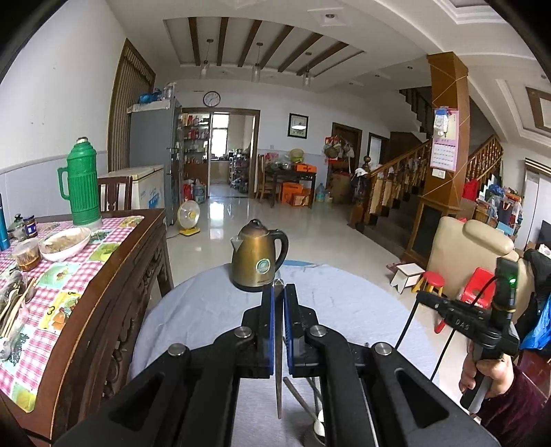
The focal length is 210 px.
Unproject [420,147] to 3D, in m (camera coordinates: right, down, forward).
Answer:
(2.557, -1.555, 2.821)

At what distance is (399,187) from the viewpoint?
3019 millimetres

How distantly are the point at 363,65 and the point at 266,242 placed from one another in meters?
3.333

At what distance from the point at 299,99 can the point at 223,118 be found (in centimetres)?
170.0

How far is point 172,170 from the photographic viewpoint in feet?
8.200

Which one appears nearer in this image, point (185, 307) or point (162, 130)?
point (185, 307)

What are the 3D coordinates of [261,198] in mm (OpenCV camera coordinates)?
(-279, -808, 4456)

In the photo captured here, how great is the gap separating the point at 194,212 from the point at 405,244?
8.686ft

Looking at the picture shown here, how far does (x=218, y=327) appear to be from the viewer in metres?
0.510

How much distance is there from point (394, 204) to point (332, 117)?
2598 mm

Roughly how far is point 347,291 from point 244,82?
446.9cm

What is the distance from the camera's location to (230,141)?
426.7 cm

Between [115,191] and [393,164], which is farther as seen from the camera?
[393,164]

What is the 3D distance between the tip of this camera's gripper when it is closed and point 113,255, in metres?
0.496

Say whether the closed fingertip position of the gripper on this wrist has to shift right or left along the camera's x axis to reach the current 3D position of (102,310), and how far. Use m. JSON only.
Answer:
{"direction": "left", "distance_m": 0.320}

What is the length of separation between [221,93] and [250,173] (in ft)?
6.245

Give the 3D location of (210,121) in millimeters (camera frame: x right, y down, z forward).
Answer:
(-1316, -2351, 3748)

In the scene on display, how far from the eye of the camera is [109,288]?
1.040 ft

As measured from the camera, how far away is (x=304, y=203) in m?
4.276

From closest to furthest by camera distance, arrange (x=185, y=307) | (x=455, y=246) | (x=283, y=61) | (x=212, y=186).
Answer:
(x=185, y=307), (x=455, y=246), (x=283, y=61), (x=212, y=186)

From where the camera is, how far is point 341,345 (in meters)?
0.066

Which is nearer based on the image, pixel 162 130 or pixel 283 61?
pixel 162 130

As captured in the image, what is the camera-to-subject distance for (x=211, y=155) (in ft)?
13.699

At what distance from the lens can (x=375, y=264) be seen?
7.093 ft

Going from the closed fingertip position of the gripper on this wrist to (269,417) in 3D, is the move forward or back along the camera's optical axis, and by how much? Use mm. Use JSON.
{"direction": "forward", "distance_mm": 161}

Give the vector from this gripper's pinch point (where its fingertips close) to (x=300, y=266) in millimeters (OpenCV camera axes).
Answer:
(105, 89, 728)

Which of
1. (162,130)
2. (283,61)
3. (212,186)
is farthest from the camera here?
(212,186)
